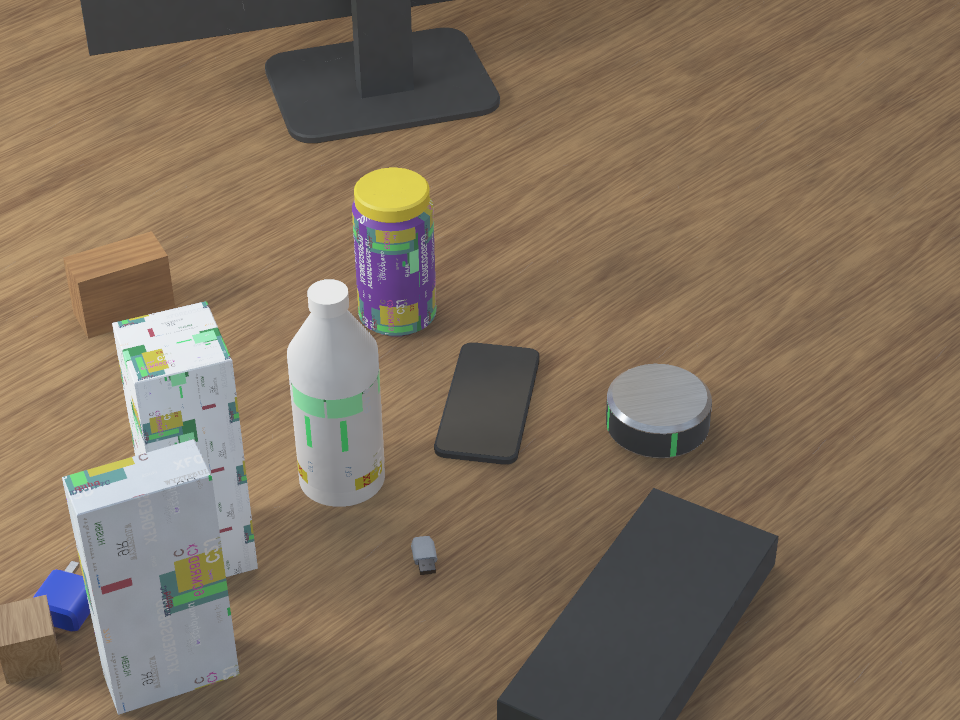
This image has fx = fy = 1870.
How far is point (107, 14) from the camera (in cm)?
179.3
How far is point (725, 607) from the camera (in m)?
1.34
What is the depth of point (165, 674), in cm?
130.3
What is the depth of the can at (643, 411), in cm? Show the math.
Physical span ~ 8.3 cm
Edges: (606, 411), (710, 411)
Apparent span = 710 - 606 = 104 px
Distance = focal length * physical span / apparent span = 1870 * 8.3 / 104 = 149.2 cm
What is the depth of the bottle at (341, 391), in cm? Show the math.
Physical span ~ 6.6 cm
Edges: (291, 396), (379, 389)
Apparent span = sqrt((379 - 291)**2 + (396 - 389)**2) = 88 px
Distance = focal length * physical span / apparent span = 1870 * 6.6 / 88 = 140.2 cm
